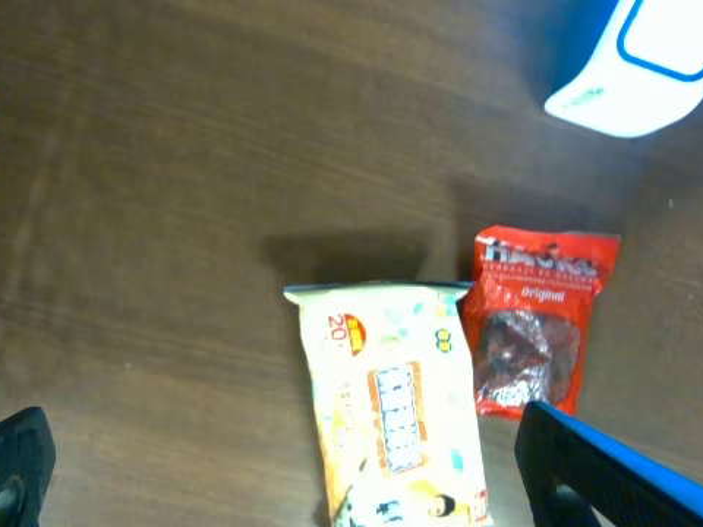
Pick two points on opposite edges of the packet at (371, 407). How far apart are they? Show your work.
Real size ≈ 11.4 cm
Endpoints: (317, 413), (471, 397)
Size in pixels = √((471 - 317)² + (413 - 397)²) = 155 px
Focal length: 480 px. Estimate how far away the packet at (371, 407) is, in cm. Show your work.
Depth = focal length × real size / size in pixels = 480 × 11.4 / 155 = 35.3 cm
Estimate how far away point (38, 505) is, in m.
0.093
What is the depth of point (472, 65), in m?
0.385
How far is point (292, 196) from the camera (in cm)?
37.5
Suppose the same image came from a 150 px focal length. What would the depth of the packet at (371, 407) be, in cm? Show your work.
Depth = focal length × real size / size in pixels = 150 × 11.4 / 155 = 11.0 cm
